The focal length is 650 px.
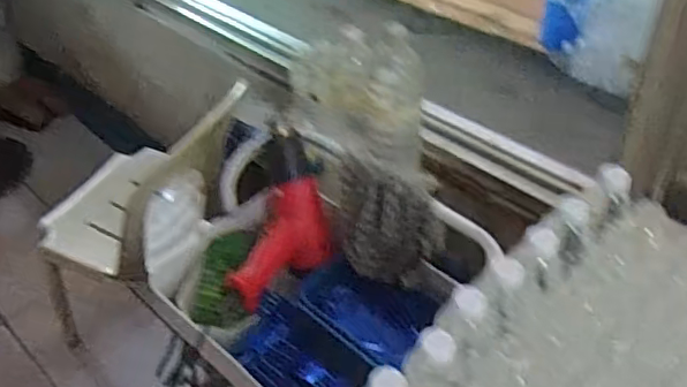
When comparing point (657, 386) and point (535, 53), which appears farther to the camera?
point (535, 53)

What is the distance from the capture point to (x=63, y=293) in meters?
1.65

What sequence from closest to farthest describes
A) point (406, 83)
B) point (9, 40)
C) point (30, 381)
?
point (406, 83) → point (30, 381) → point (9, 40)

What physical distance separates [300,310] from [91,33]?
1.75 m

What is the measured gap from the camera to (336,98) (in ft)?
3.51

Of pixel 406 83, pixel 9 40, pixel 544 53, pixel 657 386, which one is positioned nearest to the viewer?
pixel 657 386

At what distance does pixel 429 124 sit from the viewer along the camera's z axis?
105.3cm

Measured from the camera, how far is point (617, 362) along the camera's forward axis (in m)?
0.55

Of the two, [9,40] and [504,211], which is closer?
[504,211]

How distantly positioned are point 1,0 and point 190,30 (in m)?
0.98

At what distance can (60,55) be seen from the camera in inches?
90.07

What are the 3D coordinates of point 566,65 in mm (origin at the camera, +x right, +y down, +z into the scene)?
(810, -467, 2364)

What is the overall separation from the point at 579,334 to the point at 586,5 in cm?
190.4

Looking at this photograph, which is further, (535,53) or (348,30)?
(535,53)

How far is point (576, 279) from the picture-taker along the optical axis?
2.044 feet

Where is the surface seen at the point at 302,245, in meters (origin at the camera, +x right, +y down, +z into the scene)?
(-0.059, 0.075, 0.934)

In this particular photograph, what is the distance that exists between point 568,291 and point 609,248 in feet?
0.24

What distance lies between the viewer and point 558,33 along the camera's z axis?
234.9cm

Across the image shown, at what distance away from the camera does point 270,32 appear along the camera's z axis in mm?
1577

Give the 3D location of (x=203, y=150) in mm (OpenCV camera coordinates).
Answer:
(-251, -78, 1167)

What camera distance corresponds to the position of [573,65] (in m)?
2.35

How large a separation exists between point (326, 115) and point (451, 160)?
0.723 ft

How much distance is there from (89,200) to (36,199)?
100.2 centimetres
